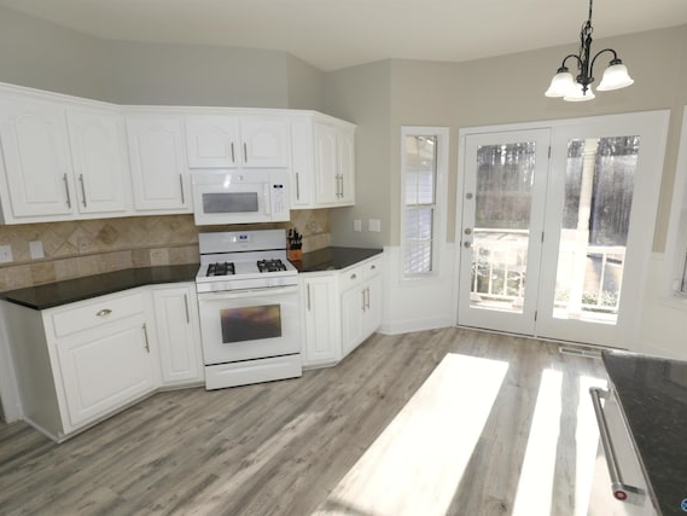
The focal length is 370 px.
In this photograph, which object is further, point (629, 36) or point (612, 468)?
point (629, 36)

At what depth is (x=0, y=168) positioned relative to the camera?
225 centimetres

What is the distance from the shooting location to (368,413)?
8.66 feet

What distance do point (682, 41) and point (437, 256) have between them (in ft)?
8.76

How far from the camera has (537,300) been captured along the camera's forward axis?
3782mm

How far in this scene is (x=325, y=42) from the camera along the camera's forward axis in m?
3.27

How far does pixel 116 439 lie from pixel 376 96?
3628 mm

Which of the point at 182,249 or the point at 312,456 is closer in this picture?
the point at 312,456

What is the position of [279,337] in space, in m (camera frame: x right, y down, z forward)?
(-0.52, 0.65, 3.02)

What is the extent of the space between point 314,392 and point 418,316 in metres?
1.66

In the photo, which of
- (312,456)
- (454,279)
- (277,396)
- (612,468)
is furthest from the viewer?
(454,279)

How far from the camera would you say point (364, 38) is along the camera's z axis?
3.18 meters

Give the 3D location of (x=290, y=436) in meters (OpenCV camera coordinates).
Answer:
(-0.35, 1.17, 2.41)

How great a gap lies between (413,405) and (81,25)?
3.81m

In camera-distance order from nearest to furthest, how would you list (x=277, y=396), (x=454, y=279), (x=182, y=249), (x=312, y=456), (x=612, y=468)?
(x=612, y=468), (x=312, y=456), (x=277, y=396), (x=182, y=249), (x=454, y=279)

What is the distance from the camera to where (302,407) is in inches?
107

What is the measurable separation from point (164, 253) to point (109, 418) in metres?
1.38

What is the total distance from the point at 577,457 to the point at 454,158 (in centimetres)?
282

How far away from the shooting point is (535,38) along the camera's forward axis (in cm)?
320

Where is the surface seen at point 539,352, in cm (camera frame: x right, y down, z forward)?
(188, 91, 355)

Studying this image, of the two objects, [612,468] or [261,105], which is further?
[261,105]

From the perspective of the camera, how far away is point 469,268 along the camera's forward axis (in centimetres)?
406

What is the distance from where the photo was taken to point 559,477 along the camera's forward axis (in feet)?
6.67
